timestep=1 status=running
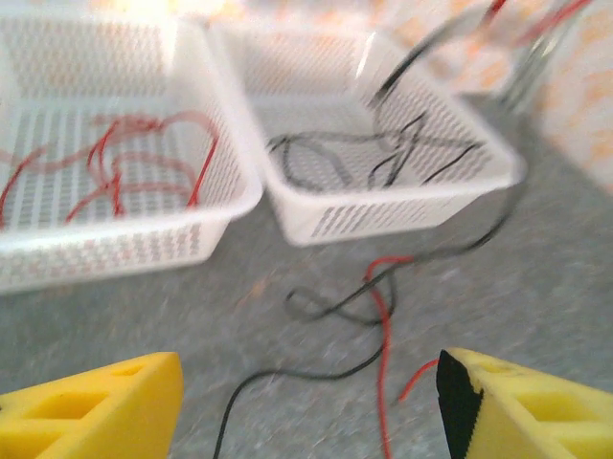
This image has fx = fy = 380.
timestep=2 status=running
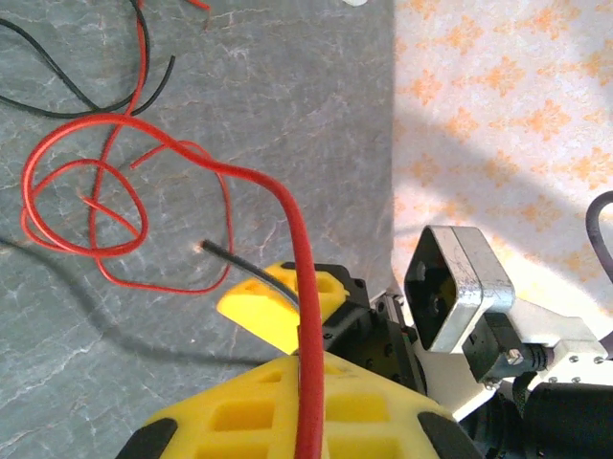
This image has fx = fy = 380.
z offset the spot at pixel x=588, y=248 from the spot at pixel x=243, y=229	0.181 m.
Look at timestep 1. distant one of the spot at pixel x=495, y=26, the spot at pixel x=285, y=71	The spot at pixel x=495, y=26.
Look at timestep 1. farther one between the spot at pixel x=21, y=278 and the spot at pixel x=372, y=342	The spot at pixel x=372, y=342.
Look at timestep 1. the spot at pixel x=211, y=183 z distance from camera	0.368 m.
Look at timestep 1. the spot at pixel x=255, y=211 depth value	0.412 m.
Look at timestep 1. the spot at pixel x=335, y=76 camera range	0.577 m.
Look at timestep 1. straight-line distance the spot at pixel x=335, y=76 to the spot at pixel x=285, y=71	0.083 m.
